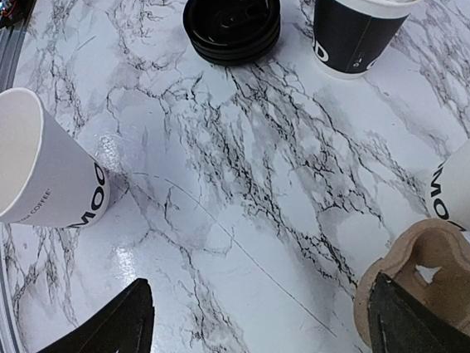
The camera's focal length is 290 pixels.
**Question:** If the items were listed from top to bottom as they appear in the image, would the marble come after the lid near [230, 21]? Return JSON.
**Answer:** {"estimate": "yes"}

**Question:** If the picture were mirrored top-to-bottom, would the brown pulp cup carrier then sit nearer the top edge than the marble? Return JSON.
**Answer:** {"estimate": "yes"}

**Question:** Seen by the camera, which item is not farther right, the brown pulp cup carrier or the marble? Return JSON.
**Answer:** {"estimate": "the marble"}

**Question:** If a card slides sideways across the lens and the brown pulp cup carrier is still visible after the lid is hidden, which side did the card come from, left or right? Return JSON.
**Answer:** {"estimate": "left"}

